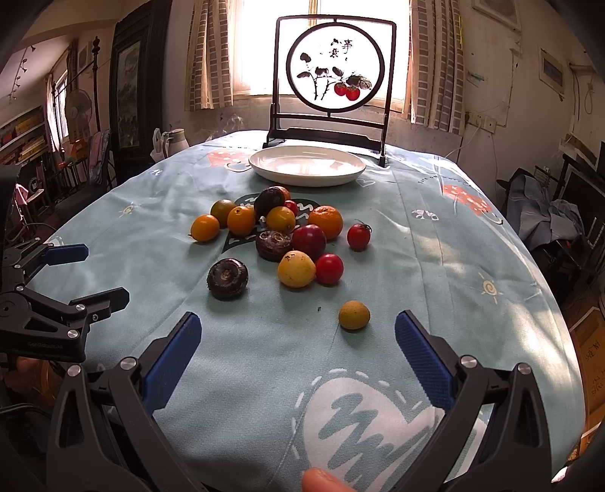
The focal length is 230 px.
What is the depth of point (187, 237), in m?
0.295
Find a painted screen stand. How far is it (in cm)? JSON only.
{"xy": [333, 81], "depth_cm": 54.6}
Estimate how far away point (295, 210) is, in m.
0.329
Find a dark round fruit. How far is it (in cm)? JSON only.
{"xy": [228, 278], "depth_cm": 21.5}
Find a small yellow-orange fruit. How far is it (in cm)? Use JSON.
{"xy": [354, 315], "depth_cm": 18.5}
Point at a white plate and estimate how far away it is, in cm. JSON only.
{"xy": [307, 165], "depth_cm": 52.5}
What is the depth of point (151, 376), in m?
0.059
